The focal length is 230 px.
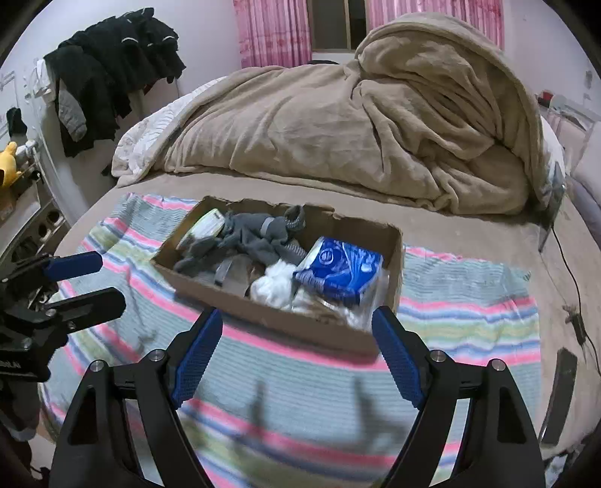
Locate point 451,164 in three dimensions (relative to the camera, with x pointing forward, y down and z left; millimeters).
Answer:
(348, -153, -292)

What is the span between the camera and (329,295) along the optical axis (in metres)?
0.20

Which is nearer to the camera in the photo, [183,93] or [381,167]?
[381,167]

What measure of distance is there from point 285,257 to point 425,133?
1.076ft

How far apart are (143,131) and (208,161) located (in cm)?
37.7

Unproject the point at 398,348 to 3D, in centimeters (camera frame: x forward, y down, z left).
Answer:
(8.3, 4.3, -4.2)

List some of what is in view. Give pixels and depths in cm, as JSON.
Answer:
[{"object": "blue tissue pack", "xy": [340, 272], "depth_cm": 20.9}, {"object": "striped cloth", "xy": [470, 300], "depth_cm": 23.1}, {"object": "large beige blanket", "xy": [357, 124], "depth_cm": 37.8}, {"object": "open cardboard box", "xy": [263, 304], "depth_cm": 17.6}]

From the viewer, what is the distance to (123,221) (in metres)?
0.36

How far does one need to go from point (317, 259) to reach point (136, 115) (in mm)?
1839

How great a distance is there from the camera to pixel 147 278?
28.1 centimetres

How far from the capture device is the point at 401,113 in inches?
13.19

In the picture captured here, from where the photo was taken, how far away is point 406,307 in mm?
234

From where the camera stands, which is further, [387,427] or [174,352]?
[387,427]

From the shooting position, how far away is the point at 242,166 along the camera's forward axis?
19.39 inches

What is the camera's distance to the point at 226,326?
0.774 feet

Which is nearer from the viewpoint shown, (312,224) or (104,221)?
(312,224)

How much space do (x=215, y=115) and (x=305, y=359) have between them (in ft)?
1.87

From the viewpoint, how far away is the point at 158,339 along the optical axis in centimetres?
22.4
